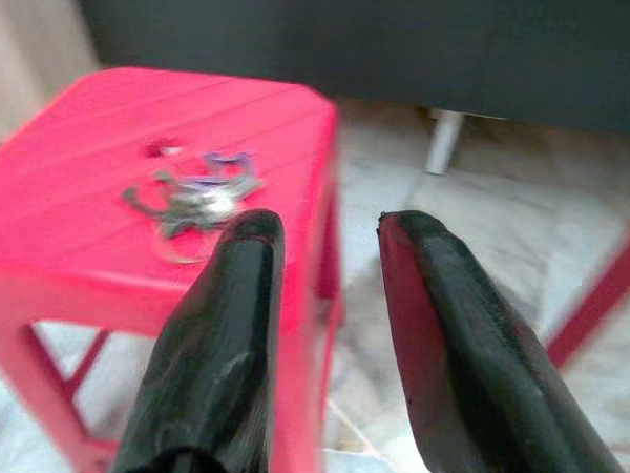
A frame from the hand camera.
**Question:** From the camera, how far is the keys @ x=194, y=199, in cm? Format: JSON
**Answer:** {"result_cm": 28.1}

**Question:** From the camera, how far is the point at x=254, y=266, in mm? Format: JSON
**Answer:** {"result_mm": 70}

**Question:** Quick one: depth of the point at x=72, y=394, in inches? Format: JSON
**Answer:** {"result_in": 18.7}

